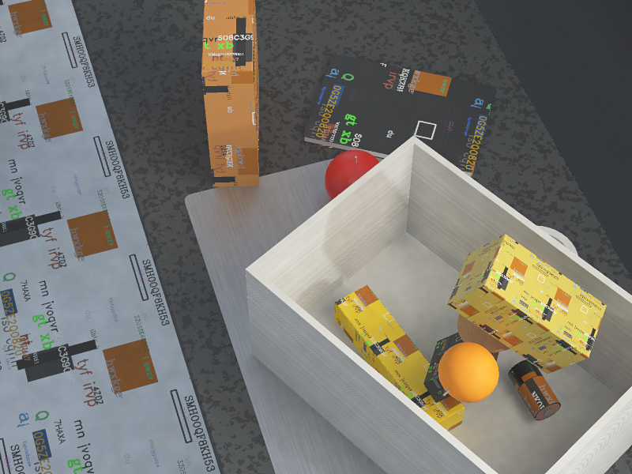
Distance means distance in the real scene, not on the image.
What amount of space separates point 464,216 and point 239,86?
29.7 cm

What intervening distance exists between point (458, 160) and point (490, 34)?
24.2 centimetres

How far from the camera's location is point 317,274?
1.539 metres

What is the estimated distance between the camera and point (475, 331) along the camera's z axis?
1.464 metres

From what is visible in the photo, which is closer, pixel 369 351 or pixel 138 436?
pixel 369 351

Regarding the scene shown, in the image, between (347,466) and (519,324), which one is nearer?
(519,324)

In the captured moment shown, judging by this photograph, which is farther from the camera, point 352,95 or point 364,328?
point 352,95

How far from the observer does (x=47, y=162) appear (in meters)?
2.933

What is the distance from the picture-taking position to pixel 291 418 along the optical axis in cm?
150.6

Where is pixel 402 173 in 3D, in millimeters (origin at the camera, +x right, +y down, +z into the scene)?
(99, -73, 1546)

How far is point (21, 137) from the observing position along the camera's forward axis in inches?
117.08

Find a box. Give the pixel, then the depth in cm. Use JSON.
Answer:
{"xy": [527, 305], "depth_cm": 134.3}

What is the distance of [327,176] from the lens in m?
1.646

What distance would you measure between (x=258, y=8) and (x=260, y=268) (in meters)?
0.583

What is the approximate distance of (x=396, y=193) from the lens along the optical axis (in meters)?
1.567

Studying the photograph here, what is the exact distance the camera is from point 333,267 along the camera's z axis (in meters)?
1.561

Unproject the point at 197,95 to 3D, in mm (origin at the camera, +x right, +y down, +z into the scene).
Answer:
(-157, -187, 1791)

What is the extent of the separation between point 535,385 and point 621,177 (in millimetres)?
501
